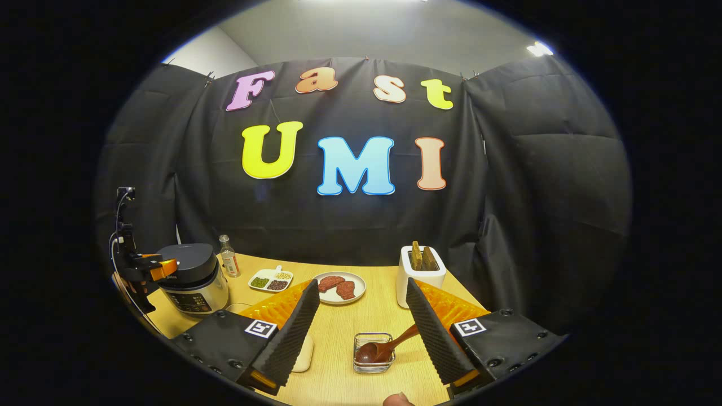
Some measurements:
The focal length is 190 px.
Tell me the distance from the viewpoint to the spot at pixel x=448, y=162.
approximately 92.3 cm
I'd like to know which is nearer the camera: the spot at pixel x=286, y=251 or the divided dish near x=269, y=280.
the divided dish near x=269, y=280
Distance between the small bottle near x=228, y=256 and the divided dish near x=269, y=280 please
approximately 19.6 cm
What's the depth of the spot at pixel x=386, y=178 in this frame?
approximately 88.3 cm
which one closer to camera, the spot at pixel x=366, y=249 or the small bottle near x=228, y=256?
the small bottle near x=228, y=256
